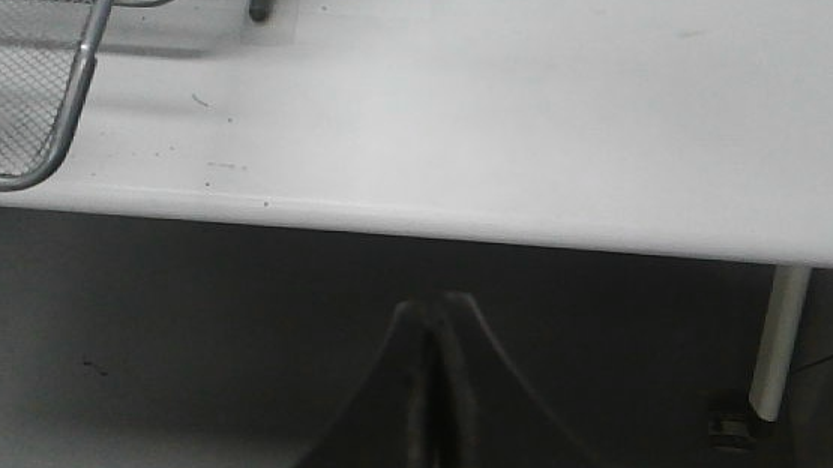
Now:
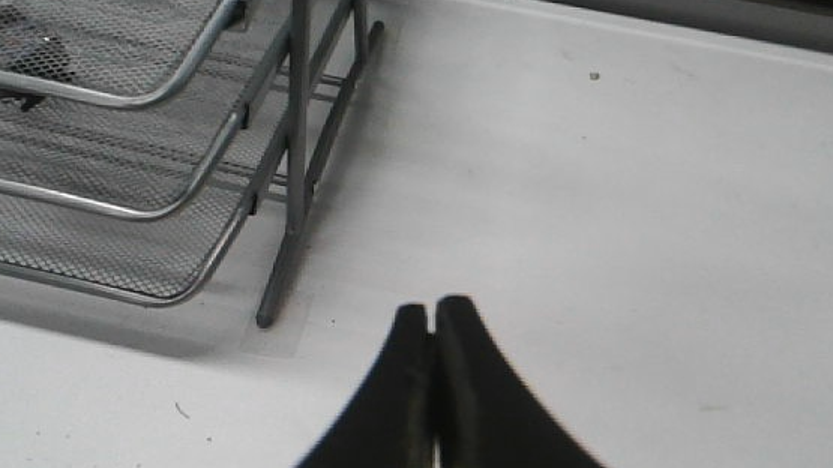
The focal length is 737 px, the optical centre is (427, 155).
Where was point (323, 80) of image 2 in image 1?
out of view
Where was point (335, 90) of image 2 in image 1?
out of view
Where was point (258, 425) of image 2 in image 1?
[272, 104]
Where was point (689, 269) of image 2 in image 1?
out of view
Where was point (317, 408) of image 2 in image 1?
[323, 84]
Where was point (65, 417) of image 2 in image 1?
[95, 119]
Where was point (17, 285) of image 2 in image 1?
[14, 14]
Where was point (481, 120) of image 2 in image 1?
out of view
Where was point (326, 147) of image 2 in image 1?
out of view
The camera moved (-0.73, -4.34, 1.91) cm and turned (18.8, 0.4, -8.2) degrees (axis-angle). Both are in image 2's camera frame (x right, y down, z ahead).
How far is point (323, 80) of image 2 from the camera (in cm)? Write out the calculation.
Same point in image 1: out of view, so can't triangulate
Estimated depth ≈ 51.3 cm
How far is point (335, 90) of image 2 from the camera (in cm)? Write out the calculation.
Same point in image 1: out of view, so can't triangulate
Estimated depth ≈ 53.2 cm
